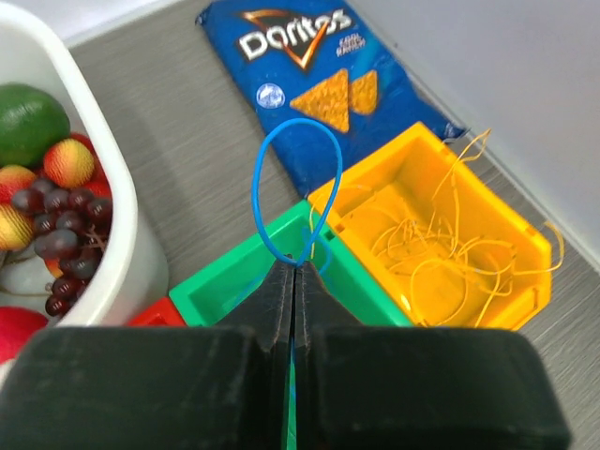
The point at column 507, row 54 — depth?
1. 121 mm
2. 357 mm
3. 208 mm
2. 357 mm
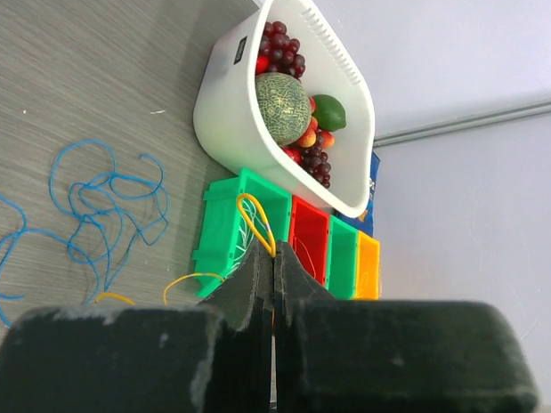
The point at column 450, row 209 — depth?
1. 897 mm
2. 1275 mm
1. 897 mm
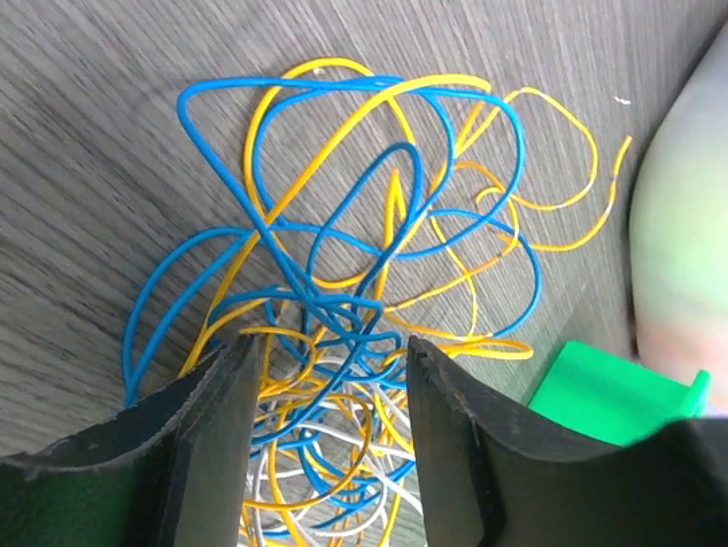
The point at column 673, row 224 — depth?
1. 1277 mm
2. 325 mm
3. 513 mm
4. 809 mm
2. 325 mm
